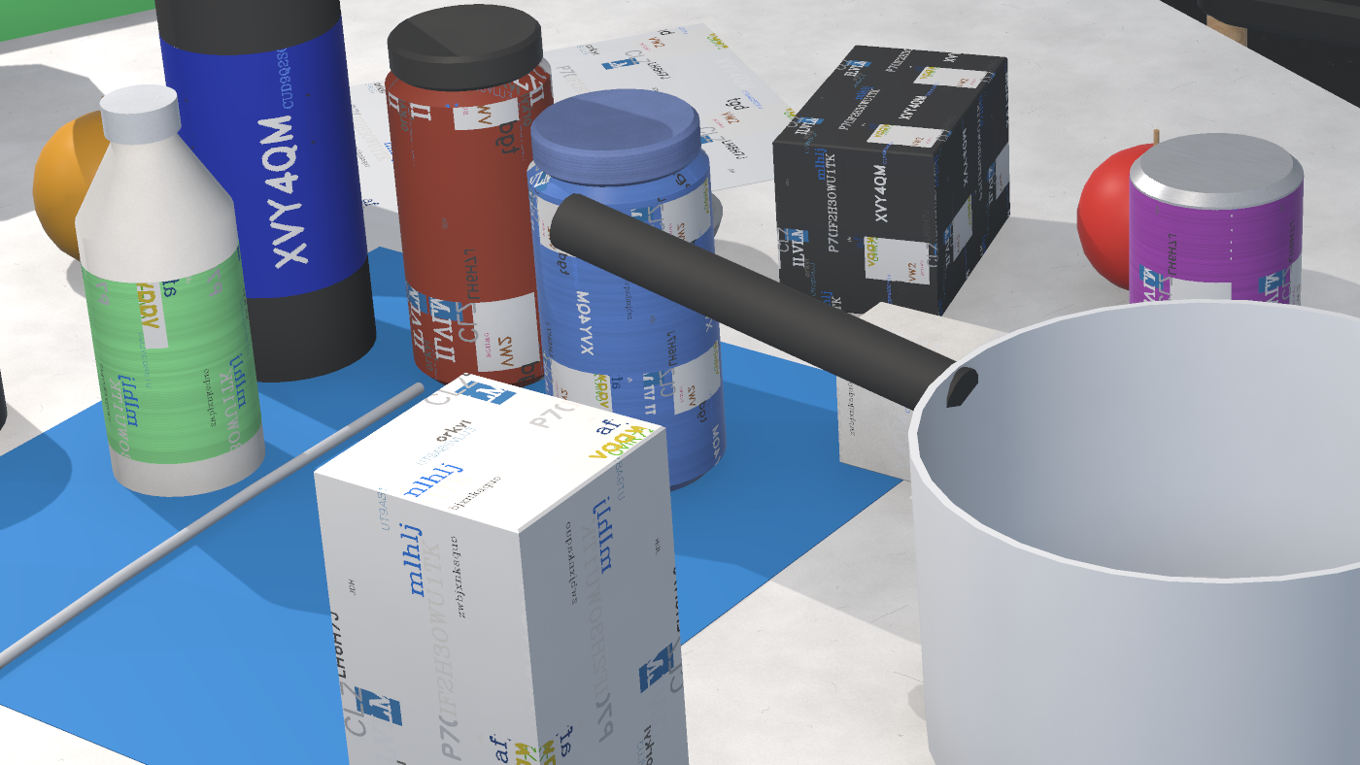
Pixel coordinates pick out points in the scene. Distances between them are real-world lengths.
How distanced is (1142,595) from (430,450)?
23.6cm

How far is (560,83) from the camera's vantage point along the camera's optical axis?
175.0 cm

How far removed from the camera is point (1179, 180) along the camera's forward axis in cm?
129.9

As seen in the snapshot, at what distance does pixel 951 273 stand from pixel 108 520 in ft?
1.253

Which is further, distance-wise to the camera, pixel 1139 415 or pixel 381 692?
pixel 1139 415

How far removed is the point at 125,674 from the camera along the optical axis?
1257mm

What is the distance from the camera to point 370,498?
3.106ft

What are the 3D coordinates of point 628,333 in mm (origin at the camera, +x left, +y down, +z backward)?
(20, -19, -1315)

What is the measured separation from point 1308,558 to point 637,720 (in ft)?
1.170

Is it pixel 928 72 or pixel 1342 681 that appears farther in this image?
pixel 928 72

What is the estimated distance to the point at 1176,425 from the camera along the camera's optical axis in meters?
1.241

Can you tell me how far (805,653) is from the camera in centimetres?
124.2

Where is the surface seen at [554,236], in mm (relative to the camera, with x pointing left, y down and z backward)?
(46, -54, -1259)

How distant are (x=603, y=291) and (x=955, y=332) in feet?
0.461

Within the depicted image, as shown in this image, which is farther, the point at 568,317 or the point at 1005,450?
the point at 568,317

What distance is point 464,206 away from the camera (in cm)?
139.8

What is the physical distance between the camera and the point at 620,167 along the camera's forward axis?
1.287 metres

